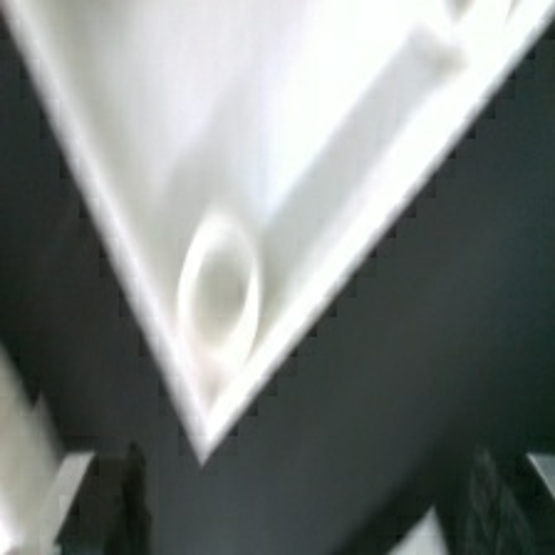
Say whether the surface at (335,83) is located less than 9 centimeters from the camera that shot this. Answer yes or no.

no

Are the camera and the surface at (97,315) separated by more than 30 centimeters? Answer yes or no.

no

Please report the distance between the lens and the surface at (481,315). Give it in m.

I'd estimate 0.237 meters.

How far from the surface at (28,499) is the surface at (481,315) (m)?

Best guess: 0.263 meters.

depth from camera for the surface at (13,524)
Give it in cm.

It's roughly 19.5 centimeters from the lens.

